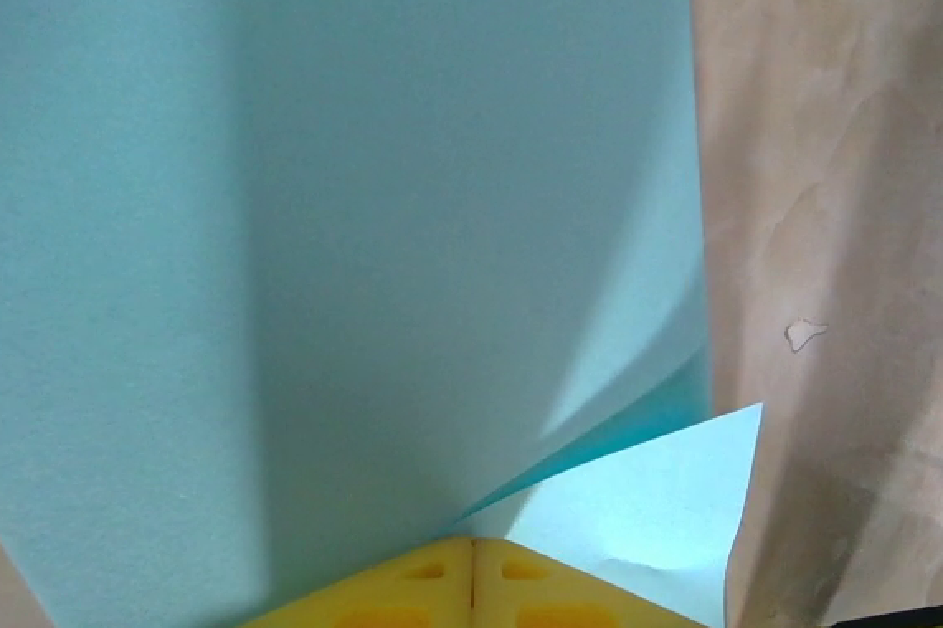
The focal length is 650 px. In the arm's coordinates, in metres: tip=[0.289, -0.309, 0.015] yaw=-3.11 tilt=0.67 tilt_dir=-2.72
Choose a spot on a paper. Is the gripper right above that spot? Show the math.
Paper: at (324, 222)
Where the gripper would land: (465, 566)
Gap right in the image ≈ -0.020 m
Gap up in the image ≈ 0.050 m
Image right, in the arm's axes = (cos(yaw), sin(yaw)) = (cos(-3.11), sin(-3.11)) = (-1.000, -0.032)
Image up, in the arm's axes = (-sin(yaw), cos(yaw)) = (0.032, -1.000)
Move = gap right × image right + gap up × image up = -0.020 × (-1.000, -0.032) + 0.050 × (0.032, -1.000) = (0.022, -0.049) m
New position = tip + move = (0.289, -0.309) + (0.022, -0.049) = (0.311, -0.358) m
Length of the move = √(0.022² + (-0.049)²) = 0.054 m
Lined up (within 0.02 m)? 0.054 ≥ 0.02, so no
